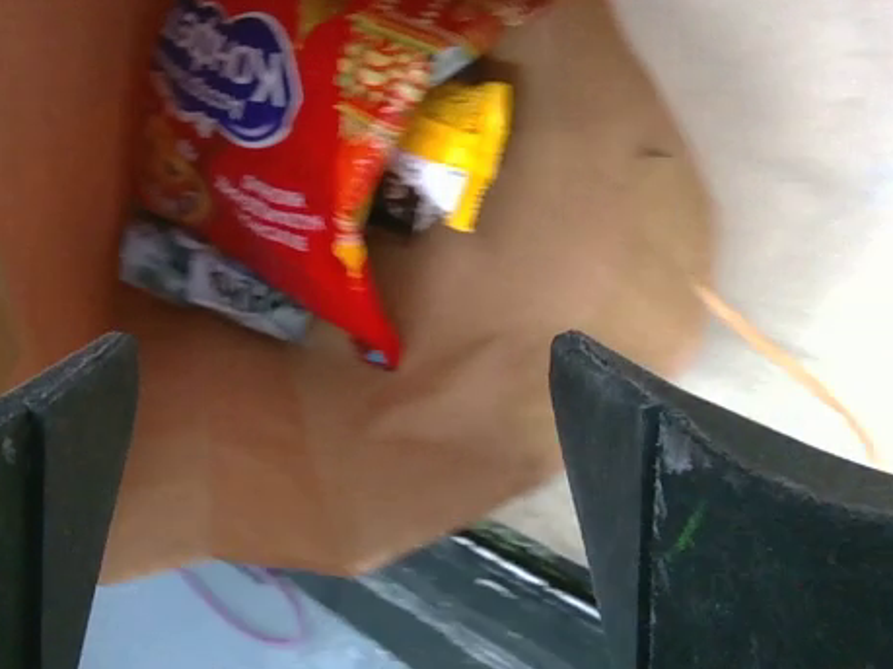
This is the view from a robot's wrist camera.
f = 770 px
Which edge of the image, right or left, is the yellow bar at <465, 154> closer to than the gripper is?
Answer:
Right
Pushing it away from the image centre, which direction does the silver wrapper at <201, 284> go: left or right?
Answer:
Left
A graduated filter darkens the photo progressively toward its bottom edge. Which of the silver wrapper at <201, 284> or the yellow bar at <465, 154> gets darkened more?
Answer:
The silver wrapper
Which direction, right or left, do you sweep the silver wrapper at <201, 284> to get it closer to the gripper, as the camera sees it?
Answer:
Right
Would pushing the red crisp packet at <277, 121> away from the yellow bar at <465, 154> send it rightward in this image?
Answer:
No
